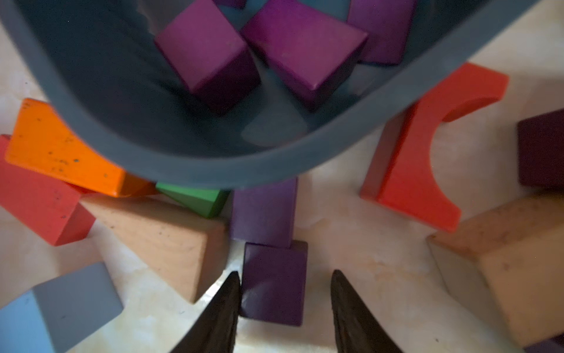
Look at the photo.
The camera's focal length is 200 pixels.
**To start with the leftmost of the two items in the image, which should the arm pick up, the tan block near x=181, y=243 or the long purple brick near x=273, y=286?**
the tan block

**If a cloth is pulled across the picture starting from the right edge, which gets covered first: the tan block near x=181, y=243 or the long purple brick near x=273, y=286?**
the long purple brick

